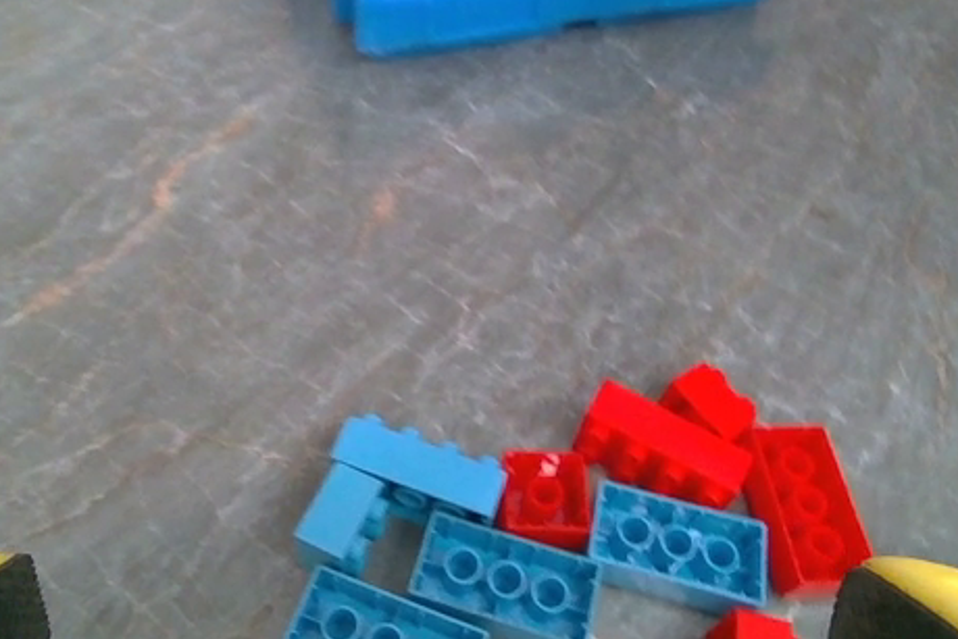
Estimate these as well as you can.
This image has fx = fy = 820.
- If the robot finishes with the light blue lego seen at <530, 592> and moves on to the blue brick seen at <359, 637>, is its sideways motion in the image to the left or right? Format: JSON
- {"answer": "left"}
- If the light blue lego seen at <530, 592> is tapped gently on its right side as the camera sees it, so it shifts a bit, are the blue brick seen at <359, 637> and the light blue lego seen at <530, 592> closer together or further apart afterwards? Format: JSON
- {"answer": "closer together"}
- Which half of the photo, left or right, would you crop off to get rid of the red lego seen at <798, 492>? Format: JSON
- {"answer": "right"}
